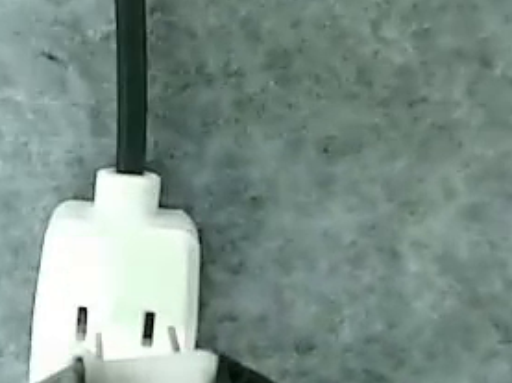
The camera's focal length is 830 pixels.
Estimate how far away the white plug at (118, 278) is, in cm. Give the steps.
Physical span ≈ 2.8 cm
Opposite edges: (39, 275), (198, 282)
Span in the image = √((198 - 39)² + (282 - 275)²) = 159 px
Depth = focal length · physical span / span in the image = 830 · 2.8 / 159 = 14.6 cm
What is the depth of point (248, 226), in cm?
16.6
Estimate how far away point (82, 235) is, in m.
0.148
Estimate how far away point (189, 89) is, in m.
0.158
